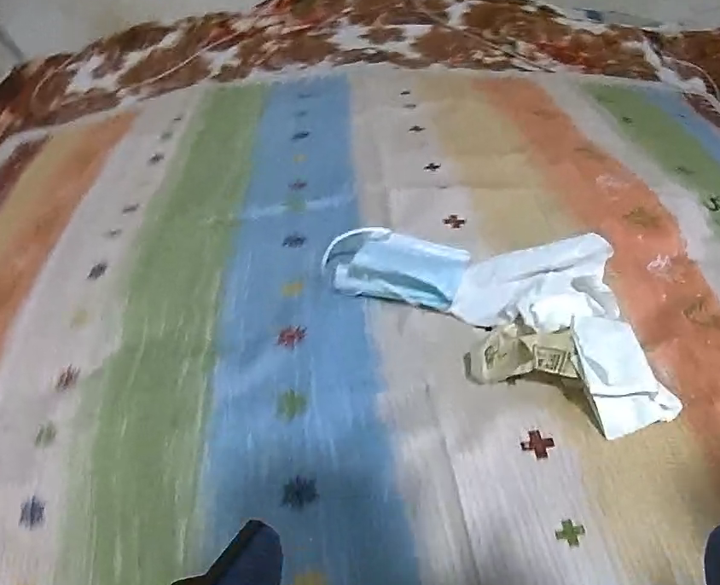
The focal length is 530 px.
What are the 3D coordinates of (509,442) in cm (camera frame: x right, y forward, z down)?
(8.6, 28.7, 8.7)

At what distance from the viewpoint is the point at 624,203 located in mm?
484

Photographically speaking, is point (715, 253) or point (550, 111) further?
point (550, 111)

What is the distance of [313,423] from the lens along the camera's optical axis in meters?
0.312

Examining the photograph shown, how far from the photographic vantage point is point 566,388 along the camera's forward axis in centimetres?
31.6

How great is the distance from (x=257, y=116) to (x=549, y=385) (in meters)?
0.548

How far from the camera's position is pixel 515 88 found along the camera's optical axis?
765 mm

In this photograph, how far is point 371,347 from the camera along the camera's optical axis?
35.7 cm

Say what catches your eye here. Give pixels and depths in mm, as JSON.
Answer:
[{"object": "crumpled beige wrapper", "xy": [518, 356], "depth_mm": 316}, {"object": "striped bedspread", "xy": [314, 417], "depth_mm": 315}, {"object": "blue face mask", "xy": [390, 277], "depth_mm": 381}]

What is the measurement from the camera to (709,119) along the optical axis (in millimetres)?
733

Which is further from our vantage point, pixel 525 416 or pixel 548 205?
pixel 548 205

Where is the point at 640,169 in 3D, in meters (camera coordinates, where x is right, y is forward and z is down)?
(0.328, 0.562, -0.163)

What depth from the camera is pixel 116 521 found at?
0.268 meters

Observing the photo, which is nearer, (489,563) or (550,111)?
(489,563)

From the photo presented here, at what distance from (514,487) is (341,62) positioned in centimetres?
78.1

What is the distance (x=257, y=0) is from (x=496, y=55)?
557 millimetres

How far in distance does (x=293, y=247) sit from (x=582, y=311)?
242mm

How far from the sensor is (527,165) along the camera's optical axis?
54.5 cm
